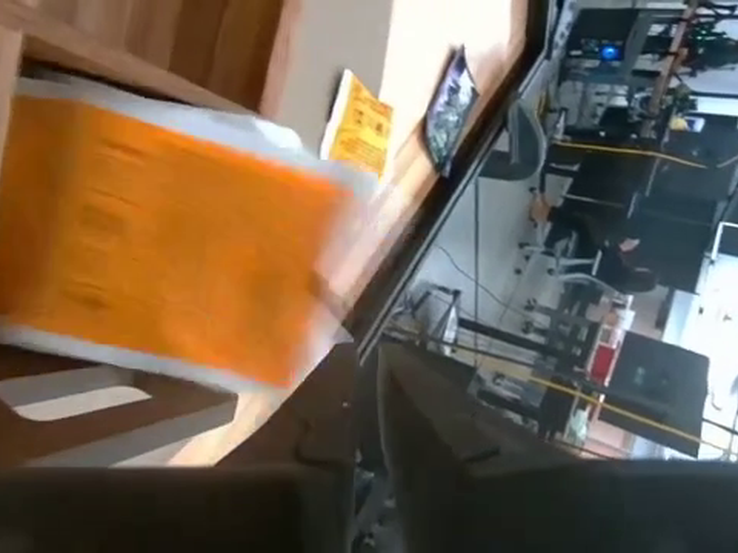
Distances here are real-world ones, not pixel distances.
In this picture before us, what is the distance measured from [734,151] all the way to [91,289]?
4597mm

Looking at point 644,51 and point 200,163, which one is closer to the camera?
point 200,163

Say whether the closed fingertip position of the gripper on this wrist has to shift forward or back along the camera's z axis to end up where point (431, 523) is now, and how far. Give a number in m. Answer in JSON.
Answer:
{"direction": "back", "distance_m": 0.035}

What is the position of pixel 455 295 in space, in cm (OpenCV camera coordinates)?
(55.8, 12.7, 332.4)

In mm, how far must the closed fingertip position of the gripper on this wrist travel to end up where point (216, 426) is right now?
48

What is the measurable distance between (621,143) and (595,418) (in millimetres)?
2539

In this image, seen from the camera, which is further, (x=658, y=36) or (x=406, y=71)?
(x=658, y=36)

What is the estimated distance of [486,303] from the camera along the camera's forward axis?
414.8cm

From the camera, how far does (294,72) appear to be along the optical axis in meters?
0.214

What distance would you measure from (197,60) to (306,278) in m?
0.077

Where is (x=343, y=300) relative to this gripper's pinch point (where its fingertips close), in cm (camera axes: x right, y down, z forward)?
(-1.8, -0.4, 21.3)

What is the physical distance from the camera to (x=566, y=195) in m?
4.468

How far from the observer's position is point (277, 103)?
13.6 cm

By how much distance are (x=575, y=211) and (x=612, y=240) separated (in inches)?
18.84

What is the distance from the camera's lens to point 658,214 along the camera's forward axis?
385.1 centimetres

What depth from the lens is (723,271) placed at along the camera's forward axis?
3.738 metres

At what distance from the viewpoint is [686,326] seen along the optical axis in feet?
12.497

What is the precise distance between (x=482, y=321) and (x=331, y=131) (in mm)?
3838

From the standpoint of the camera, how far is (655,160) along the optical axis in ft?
12.811

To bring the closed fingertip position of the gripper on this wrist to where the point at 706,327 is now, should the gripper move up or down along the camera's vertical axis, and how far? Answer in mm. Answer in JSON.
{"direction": "down", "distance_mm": 350}

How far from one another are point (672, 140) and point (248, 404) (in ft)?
14.611

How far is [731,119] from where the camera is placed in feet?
12.422

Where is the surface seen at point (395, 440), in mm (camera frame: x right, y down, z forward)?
(5, 30, 91)

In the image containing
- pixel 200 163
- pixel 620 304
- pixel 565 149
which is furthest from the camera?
pixel 565 149

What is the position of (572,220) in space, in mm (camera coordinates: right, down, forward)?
(1701, -470, 4350)

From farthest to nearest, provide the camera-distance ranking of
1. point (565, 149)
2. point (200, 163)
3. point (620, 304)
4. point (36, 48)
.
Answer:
point (565, 149), point (620, 304), point (200, 163), point (36, 48)

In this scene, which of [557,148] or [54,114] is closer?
[54,114]
